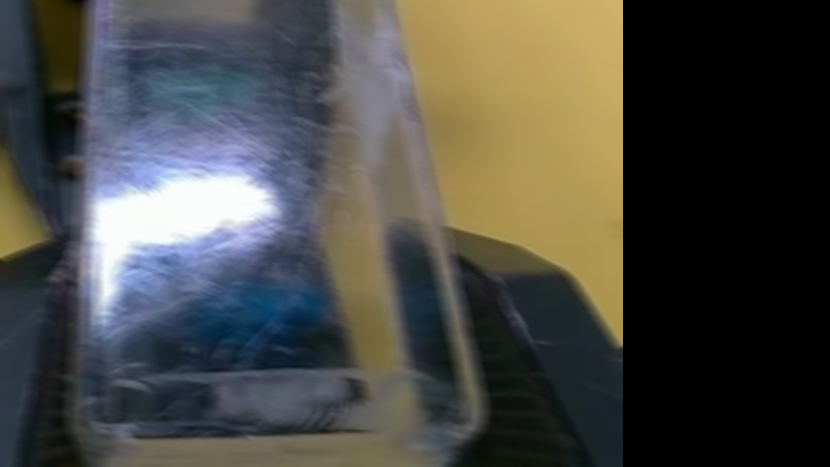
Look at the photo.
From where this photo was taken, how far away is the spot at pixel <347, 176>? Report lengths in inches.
3.7 inches
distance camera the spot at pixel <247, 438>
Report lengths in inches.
2.8 inches
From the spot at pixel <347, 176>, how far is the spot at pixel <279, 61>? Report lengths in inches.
0.7 inches
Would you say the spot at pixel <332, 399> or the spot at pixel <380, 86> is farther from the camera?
the spot at pixel <380, 86>
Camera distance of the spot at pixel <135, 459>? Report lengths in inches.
2.9 inches
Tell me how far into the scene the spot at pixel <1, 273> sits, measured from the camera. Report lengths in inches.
3.3 inches
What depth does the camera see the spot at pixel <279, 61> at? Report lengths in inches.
4.0 inches
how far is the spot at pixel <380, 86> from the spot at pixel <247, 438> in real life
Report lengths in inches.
1.7 inches
